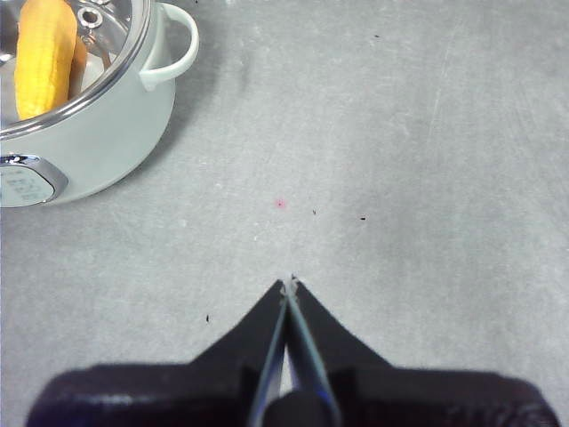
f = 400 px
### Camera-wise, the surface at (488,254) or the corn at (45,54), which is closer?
The corn at (45,54) is nearer.

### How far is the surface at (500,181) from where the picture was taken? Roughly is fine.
Looks like 18 inches.

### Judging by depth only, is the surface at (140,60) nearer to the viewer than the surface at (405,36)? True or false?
True

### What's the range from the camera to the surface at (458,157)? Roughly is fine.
The surface at (458,157) sits about 18 inches away.

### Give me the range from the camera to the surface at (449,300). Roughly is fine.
Roughly 16 inches.

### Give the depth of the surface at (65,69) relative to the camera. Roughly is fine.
Estimated at 14 inches.

